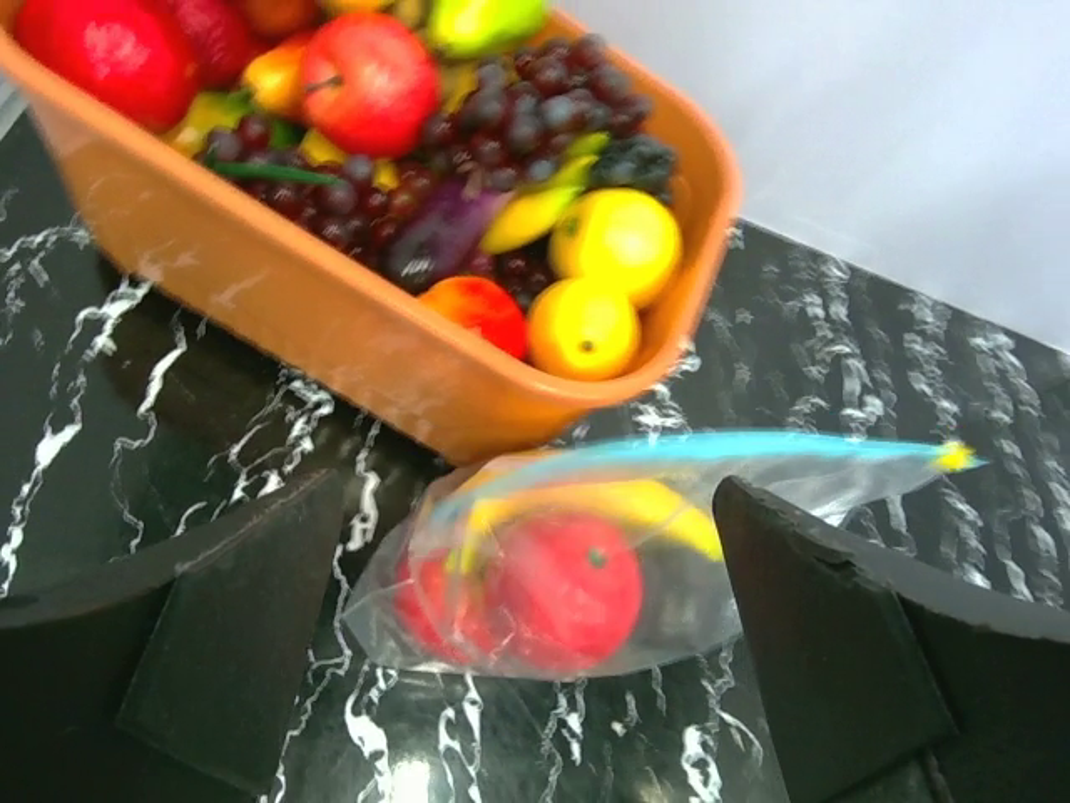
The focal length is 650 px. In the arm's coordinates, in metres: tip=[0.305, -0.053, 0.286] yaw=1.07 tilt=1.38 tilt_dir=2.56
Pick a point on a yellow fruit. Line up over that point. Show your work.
Yellow fruit: pixel (619, 238)
Where the gripper would land: (358, 653)
Gap right in the picture ≈ 0.104 m
Gap up in the picture ≈ 0.224 m
Picture right, in the arm's axes = (cos(yaw), sin(yaw)) = (cos(1.07), sin(1.07)) = (0.480, 0.877)
Picture up, in the arm's axes = (-sin(yaw), cos(yaw)) = (-0.877, 0.480)
Move = gap right × picture right + gap up × picture up = 0.104 × (0.480, 0.877) + 0.224 × (-0.877, 0.480) = (-0.147, 0.199) m
New position = tip + move = (0.305, -0.053) + (-0.147, 0.199) = (0.158, 0.146) m
Distance to move = √((-0.147)² + 0.199²) = 0.247 m
Lined up already (within 0.02 m)? 0.247 ≥ 0.02, so no
